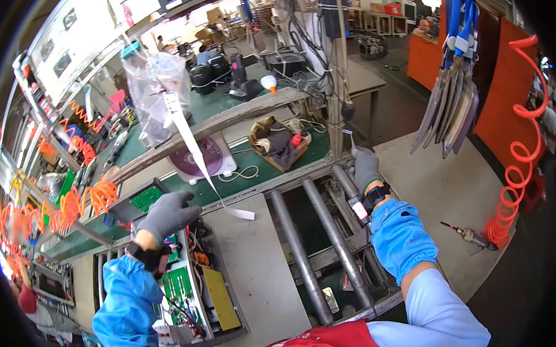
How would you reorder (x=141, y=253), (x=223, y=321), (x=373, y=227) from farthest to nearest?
1. (x=223, y=321)
2. (x=373, y=227)
3. (x=141, y=253)

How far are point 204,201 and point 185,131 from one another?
0.509 meters

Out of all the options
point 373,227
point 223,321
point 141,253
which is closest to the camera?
point 141,253

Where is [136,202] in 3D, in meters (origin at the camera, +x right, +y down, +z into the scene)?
(-0.449, 0.094, 0.483)

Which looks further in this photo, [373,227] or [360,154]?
[360,154]

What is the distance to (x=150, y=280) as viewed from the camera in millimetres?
210

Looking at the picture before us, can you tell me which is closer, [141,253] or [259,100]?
[141,253]

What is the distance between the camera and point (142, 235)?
0.235m

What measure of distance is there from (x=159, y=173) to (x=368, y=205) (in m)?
1.174

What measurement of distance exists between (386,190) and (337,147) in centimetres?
42.5

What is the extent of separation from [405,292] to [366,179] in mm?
259

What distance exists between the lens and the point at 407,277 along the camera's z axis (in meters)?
0.242

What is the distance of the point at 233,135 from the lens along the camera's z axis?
1203mm

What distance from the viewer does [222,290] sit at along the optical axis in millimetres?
546

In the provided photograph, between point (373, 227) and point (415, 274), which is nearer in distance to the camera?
point (415, 274)

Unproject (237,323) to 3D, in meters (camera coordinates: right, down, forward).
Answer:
(-0.135, 0.495, 0.478)

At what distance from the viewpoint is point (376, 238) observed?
0.318 meters

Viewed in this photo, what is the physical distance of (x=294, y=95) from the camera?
0.567 metres

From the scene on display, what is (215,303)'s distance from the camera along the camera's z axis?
17.67 inches

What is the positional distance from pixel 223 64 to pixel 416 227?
2.485 ft

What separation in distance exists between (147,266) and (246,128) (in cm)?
101.1

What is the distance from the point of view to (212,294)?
18.64 inches

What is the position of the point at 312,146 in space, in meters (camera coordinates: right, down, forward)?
(0.169, -0.133, 0.925)
